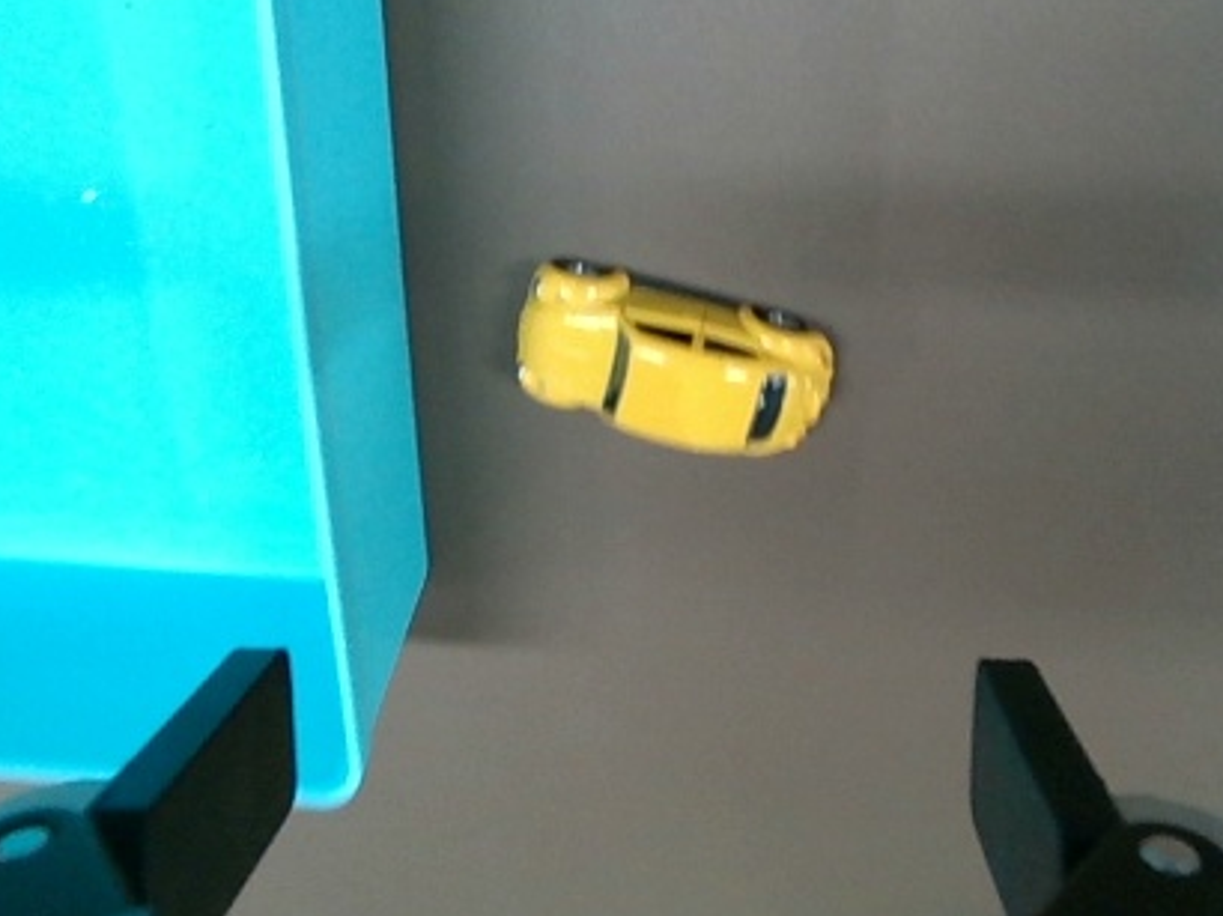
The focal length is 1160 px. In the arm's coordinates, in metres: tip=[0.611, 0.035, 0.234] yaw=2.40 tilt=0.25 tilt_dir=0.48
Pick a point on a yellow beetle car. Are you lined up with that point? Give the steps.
Yellow beetle car: at (681, 365)
Spot straight below the gripper: (735, 247)
Error right in the picture: about -0.015 m
Error up in the picture: about -0.030 m
Picture right, in the arm's axes = (cos(yaw), sin(yaw)) = (cos(2.40), sin(2.40)) = (-0.737, 0.675)
Picture up, in the arm's axes = (-sin(yaw), cos(yaw)) = (-0.675, -0.737)
Move = error right * picture right + error up * picture up = -0.015 * (-0.737, 0.675) + (-0.030) * (-0.675, -0.737) = (0.031, 0.012) m
Goal = tip + move = (0.611, 0.035) + (0.031, 0.012) = (0.642, 0.047) m
Distance to move = sqrt(0.031^2 + 0.012^2) = 0.033 m
Lined up (within 0.02 m)? 0.033 >= 0.02, so no
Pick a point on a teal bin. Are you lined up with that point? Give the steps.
Teal bin: at (79, 392)
Spot straight below the gripper: (735, 247)
Error right in the picture: about -0.250 m
Error up in the picture: about -0.061 m
Picture right, in the arm's axes = (cos(yaw), sin(yaw)) = (cos(2.40), sin(2.40)) = (-0.737, 0.675)
Picture up, in the arm's axes = (-sin(yaw), cos(yaw)) = (-0.675, -0.737)
Move = error right * picture right + error up * picture up = -0.250 * (-0.737, 0.675) + (-0.061) * (-0.675, -0.737) = (0.225, -0.124) m
Goal = tip + move = (0.611, 0.035) + (0.225, -0.124) = (0.836, -0.089) m
Distance to move = sqrt(0.225^2 + (-0.124)^2) = 0.257 m
Lined up (within 0.02 m)? 0.257 >= 0.02, so no
